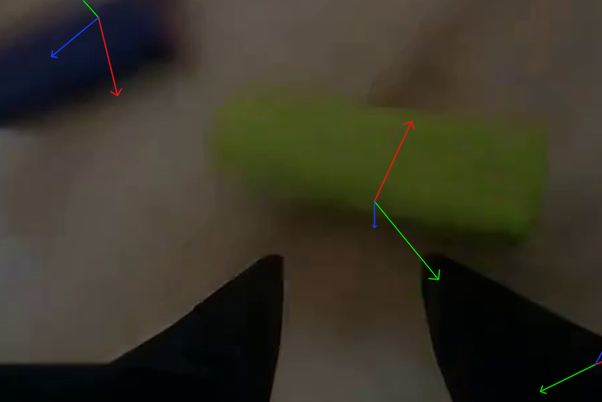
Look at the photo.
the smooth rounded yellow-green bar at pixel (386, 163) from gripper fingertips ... 30 mm
